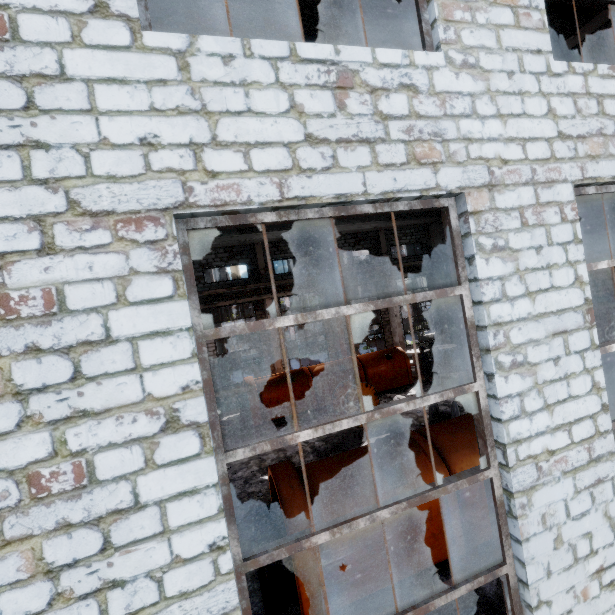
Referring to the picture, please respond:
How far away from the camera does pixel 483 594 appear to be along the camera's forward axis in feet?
18.8

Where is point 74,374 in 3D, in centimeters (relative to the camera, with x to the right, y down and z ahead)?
(-171, 49, 233)

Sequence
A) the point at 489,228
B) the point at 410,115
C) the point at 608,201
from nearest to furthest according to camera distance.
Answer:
the point at 410,115, the point at 489,228, the point at 608,201

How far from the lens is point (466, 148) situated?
135 inches

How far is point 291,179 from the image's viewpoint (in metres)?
2.87

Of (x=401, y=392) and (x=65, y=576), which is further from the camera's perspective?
(x=401, y=392)

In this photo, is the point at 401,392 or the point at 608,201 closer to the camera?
the point at 608,201

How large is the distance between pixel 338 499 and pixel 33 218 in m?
6.33

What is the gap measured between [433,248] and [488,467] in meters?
23.1

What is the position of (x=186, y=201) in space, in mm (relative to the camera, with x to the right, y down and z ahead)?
(-988, -864, 2605)

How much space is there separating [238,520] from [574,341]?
913 cm

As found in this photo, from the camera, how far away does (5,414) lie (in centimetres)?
221

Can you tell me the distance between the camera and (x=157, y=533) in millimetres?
2441

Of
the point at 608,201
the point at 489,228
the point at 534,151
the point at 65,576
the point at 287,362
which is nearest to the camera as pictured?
the point at 65,576

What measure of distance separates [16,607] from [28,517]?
60 centimetres

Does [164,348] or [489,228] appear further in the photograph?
[489,228]

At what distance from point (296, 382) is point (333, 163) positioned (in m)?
15.0

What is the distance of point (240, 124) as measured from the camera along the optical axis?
9.04ft

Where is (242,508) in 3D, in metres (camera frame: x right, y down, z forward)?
(-1.95, 6.01, 9.53)

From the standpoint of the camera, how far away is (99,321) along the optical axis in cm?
239

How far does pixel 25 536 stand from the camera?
2208 millimetres

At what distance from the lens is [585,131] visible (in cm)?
395

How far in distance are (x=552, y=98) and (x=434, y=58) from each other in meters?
1.64
